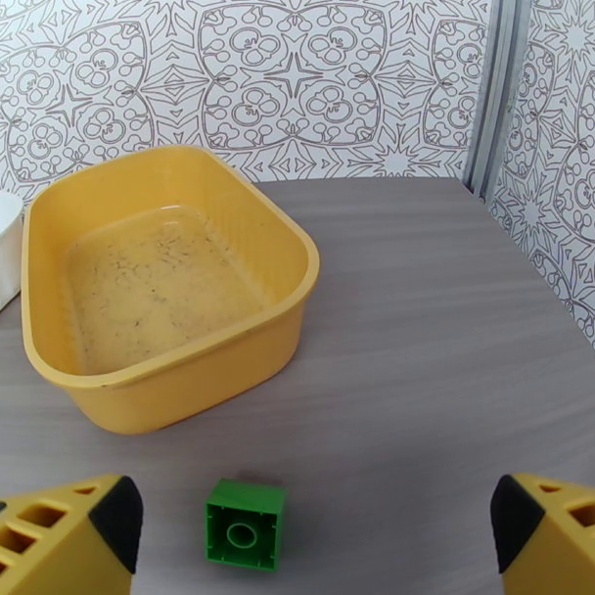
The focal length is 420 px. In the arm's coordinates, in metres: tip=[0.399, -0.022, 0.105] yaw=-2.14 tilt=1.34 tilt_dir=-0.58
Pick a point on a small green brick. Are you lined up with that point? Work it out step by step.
Small green brick: pixel (244, 511)
Going straight down, the gripper lands at: (327, 575)
Offset right in the picture ≈ -0.035 m
Offset up in the picture ≈ 0.023 m
Picture right, in the arm's axes = (cos(yaw), sin(yaw)) = (cos(-2.14), sin(-2.14)) = (-0.539, -0.842)
Picture up, in the arm's axes = (-sin(yaw), cos(yaw)) = (0.842, -0.539)
Move = offset right × picture right + offset up × picture up = -0.035 × (-0.539, -0.842) + 0.023 × (0.842, -0.539) = (0.038, 0.017) m
Goal = tip + move = (0.399, -0.022) + (0.038, 0.017) = (0.437, -0.005) m
Length of the move = √(0.038² + 0.017²) = 0.042 m
Lined up (within 0.02 m)? 0.042 ≥ 0.02, so no
